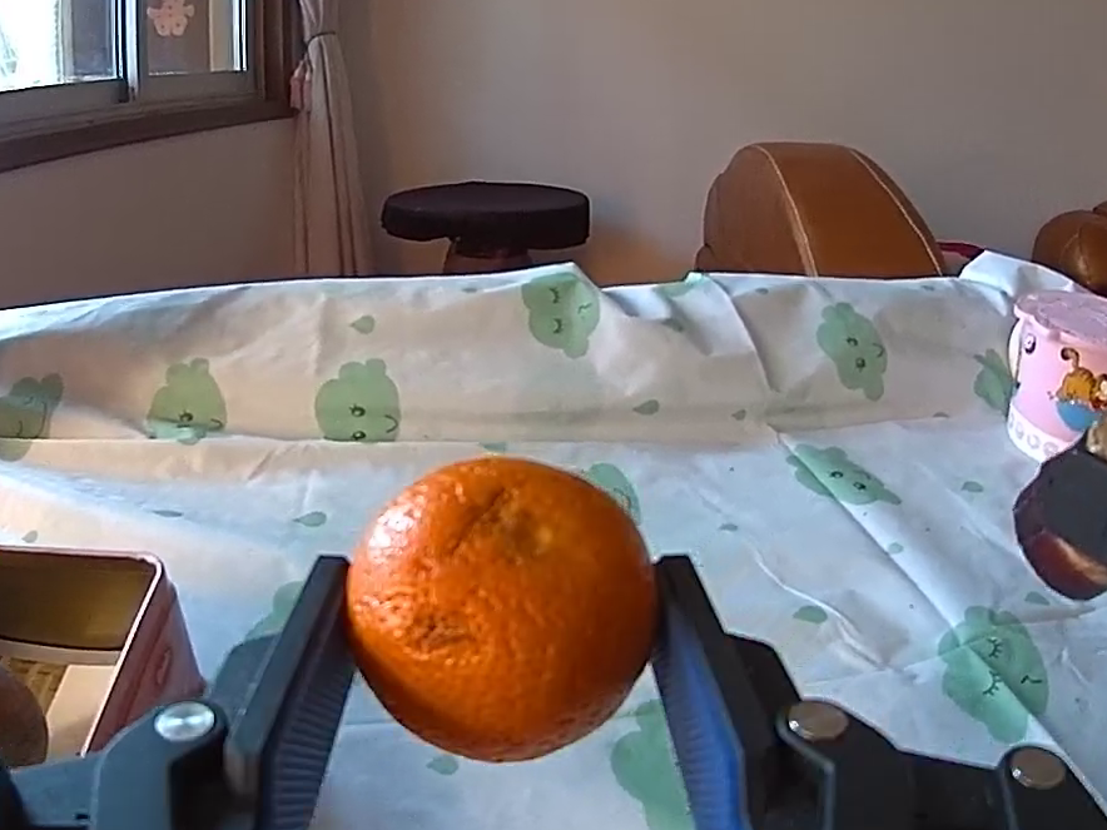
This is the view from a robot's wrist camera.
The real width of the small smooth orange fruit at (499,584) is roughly 1.7 inches.
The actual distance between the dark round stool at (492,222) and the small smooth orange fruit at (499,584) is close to 76.9 inches.
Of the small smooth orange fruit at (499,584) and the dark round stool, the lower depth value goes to the small smooth orange fruit.
